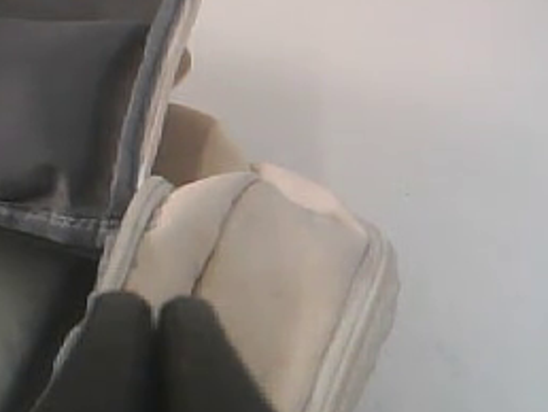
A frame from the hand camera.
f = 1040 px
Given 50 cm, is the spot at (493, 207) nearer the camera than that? no
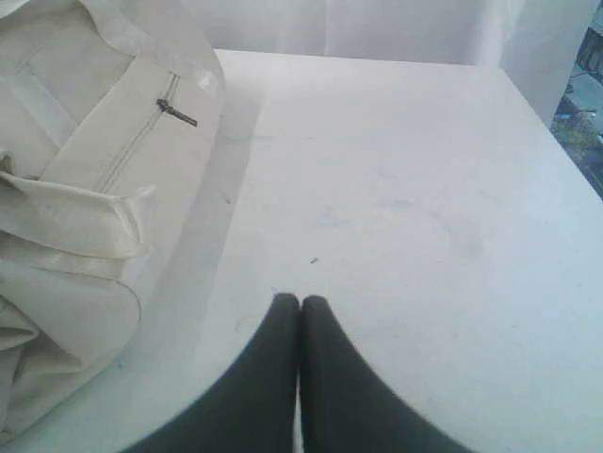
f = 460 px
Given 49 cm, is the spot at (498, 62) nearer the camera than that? no
